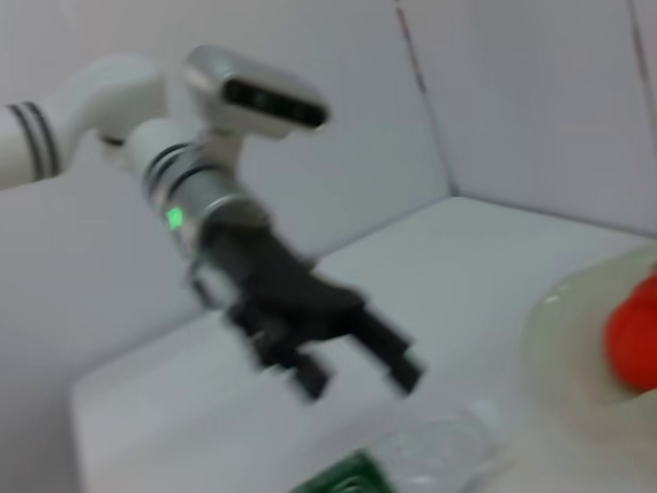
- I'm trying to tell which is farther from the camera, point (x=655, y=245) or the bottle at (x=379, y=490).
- Point (x=655, y=245)
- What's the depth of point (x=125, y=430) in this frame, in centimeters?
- Approx. 72.5 centimeters
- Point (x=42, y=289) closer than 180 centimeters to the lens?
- Yep
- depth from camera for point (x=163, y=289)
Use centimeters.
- Approx. 93.4 centimeters
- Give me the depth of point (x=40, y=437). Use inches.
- Approx. 36.3 inches
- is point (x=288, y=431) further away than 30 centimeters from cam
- Yep
